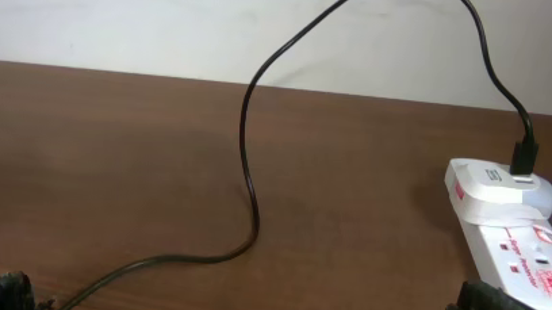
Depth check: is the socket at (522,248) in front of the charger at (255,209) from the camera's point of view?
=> Yes.
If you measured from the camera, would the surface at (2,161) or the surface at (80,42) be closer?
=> The surface at (2,161).
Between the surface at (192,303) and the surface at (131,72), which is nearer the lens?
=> The surface at (192,303).
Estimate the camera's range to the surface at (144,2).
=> 22.8 in.
